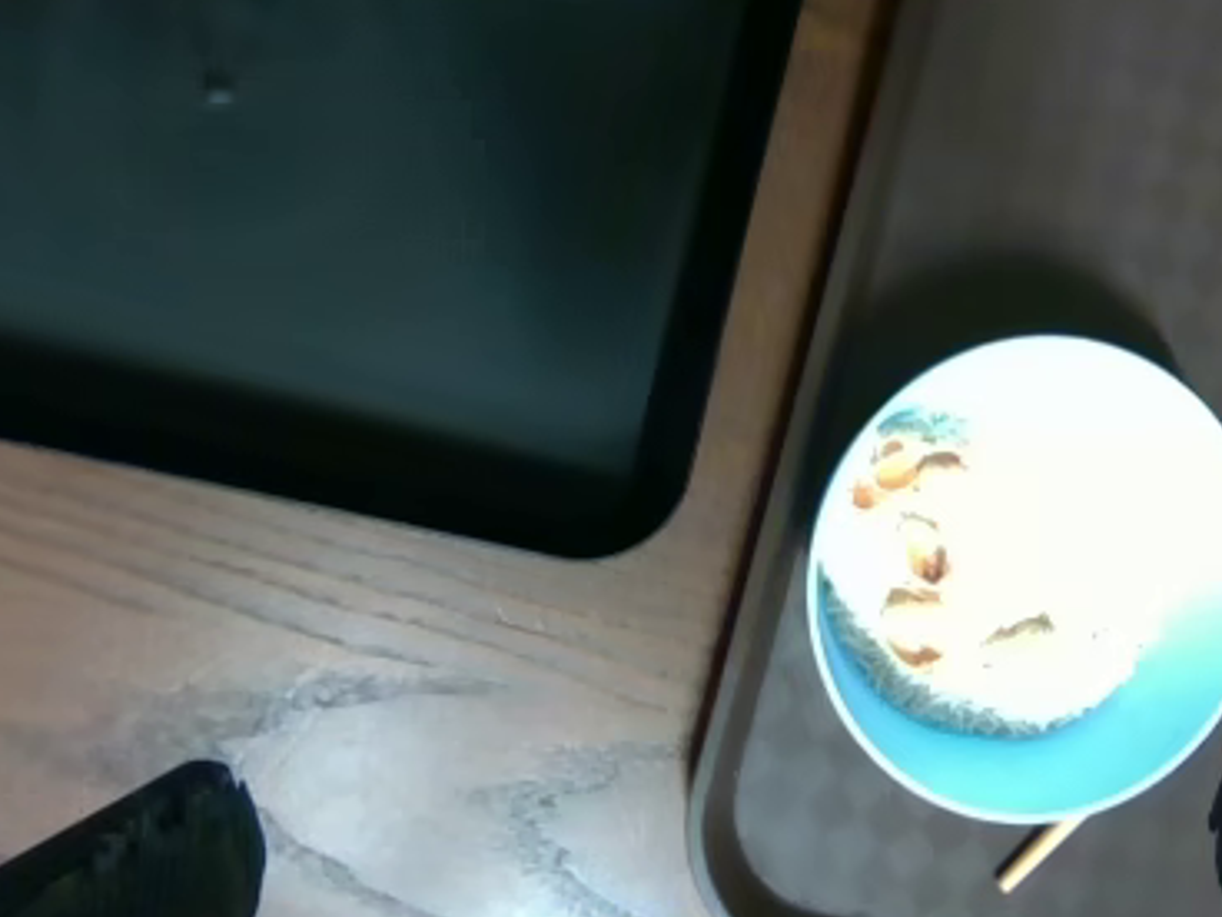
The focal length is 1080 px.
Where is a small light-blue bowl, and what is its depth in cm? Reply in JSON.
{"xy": [1167, 536], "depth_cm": 29.2}
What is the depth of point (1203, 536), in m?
0.28
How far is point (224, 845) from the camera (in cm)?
9.4
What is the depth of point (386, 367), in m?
0.28
